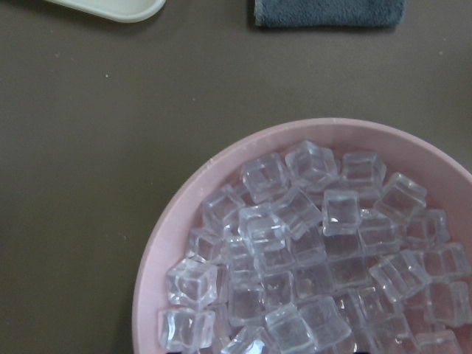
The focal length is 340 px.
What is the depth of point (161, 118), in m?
0.279
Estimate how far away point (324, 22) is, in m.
0.279
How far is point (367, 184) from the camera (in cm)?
20.2
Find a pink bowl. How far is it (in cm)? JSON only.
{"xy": [405, 153], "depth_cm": 18.7}
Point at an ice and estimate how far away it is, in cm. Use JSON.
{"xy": [192, 278], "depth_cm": 19.4}
